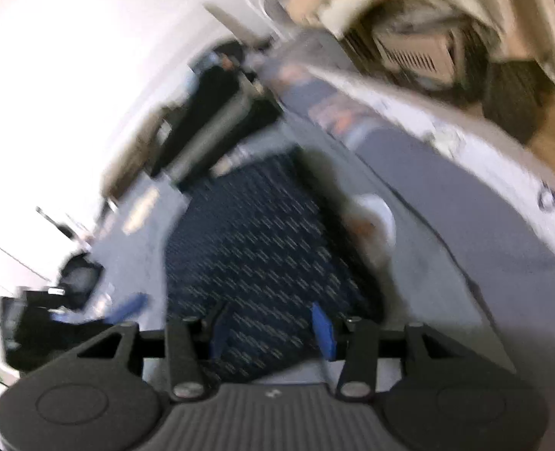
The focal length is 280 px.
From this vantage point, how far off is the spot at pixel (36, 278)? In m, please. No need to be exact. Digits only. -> 2.14
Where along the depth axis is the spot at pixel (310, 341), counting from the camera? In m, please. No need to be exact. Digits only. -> 0.18
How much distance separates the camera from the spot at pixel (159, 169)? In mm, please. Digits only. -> 581
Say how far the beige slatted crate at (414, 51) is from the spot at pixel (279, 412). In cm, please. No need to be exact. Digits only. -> 110
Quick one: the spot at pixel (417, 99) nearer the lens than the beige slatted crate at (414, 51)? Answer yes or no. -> Yes.
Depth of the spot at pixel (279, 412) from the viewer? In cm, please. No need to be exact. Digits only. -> 5
